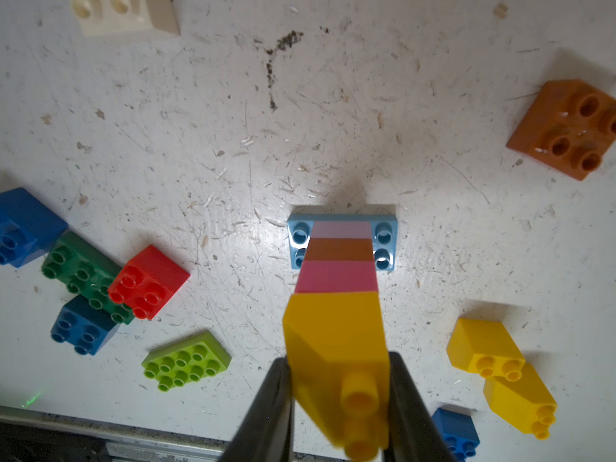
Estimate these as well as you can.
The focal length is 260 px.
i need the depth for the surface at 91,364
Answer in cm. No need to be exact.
Around 23 cm
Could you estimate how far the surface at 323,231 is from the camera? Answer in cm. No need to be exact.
Around 14 cm
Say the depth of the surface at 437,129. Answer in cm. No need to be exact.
Around 13 cm
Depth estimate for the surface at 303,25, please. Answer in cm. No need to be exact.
Around 12 cm
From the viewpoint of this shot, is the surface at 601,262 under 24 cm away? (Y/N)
Y
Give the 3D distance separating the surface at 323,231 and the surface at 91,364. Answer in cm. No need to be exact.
Around 23 cm
